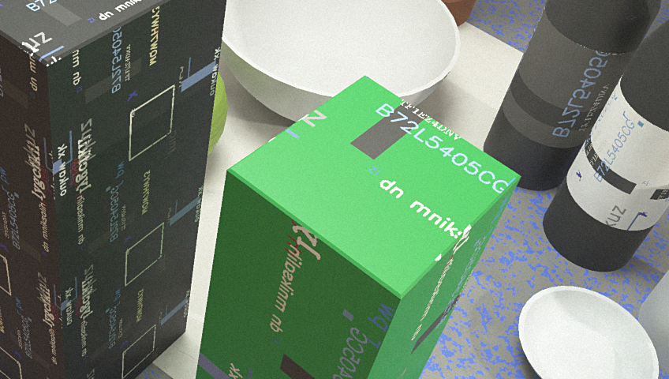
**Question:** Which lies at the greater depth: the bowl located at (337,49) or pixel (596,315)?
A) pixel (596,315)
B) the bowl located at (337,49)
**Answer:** B)

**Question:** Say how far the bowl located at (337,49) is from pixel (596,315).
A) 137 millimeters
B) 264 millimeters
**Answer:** B)

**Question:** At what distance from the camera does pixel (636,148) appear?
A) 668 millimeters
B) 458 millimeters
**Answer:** B)

